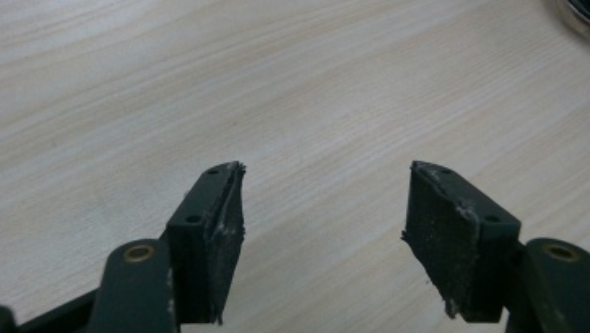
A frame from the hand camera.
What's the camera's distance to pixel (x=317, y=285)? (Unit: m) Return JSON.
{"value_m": 0.139}
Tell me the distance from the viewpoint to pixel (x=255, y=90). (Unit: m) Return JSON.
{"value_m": 0.169}
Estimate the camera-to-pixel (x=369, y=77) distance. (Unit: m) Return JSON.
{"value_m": 0.181}
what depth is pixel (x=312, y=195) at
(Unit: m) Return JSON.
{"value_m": 0.153}
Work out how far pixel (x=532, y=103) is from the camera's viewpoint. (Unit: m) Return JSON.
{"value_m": 0.191}
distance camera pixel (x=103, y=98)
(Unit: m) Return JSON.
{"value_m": 0.156}
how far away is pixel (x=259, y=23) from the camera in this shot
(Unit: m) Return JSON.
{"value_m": 0.184}
